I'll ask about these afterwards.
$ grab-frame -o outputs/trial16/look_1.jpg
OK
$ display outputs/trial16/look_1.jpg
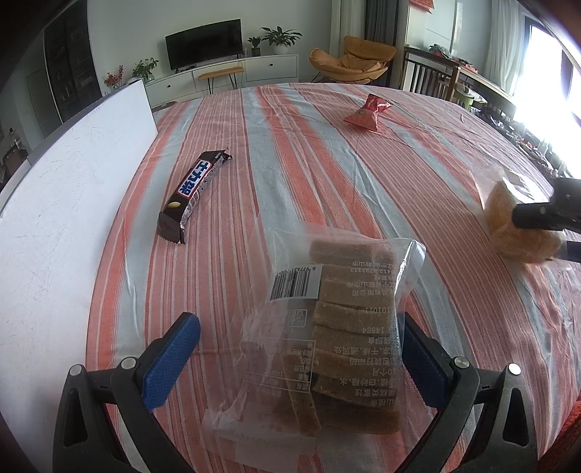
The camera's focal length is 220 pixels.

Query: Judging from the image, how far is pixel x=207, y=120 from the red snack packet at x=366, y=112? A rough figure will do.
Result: 23 cm
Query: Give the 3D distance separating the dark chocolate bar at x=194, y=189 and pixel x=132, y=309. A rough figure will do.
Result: 10 cm
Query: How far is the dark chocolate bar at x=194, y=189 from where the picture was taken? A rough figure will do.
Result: 15 cm
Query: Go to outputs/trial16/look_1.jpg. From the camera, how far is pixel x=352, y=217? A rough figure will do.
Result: 15 cm
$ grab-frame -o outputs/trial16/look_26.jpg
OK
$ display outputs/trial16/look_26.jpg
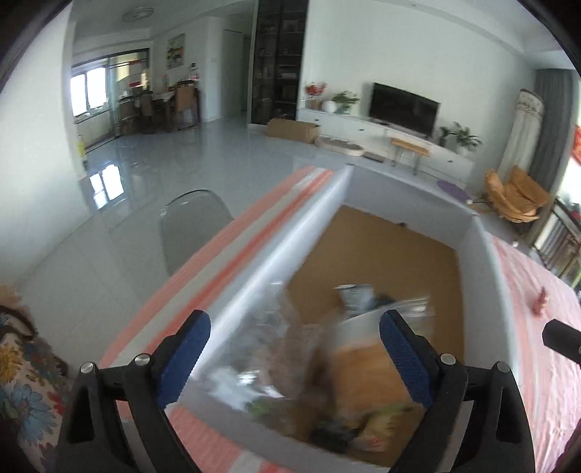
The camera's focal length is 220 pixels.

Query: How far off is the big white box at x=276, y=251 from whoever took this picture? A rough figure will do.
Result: 23 cm
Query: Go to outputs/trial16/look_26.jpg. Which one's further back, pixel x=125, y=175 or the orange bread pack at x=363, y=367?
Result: Pixel x=125, y=175
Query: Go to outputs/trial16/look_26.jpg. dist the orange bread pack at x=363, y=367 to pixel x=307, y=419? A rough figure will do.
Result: 8 cm
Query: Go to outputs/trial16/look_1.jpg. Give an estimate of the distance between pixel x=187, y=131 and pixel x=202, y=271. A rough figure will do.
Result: 24 cm
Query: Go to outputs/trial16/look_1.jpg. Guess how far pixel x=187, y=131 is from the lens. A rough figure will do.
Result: 26 cm
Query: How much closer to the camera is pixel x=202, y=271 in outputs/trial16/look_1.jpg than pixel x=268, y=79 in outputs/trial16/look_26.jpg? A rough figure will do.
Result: 231 cm
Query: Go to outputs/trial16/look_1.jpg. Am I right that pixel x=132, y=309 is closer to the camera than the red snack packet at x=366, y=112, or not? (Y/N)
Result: Y
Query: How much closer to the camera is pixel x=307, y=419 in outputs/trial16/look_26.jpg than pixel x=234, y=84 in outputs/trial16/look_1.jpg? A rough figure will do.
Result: 174 cm
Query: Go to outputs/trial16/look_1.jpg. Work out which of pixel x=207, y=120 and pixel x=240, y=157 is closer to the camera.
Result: Pixel x=240, y=157
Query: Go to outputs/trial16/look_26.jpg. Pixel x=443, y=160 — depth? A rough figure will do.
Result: 208 cm
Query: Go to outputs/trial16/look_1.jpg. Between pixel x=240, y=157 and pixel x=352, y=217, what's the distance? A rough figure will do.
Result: 12 cm
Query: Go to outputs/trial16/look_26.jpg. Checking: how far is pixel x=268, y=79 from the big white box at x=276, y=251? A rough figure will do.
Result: 326 cm
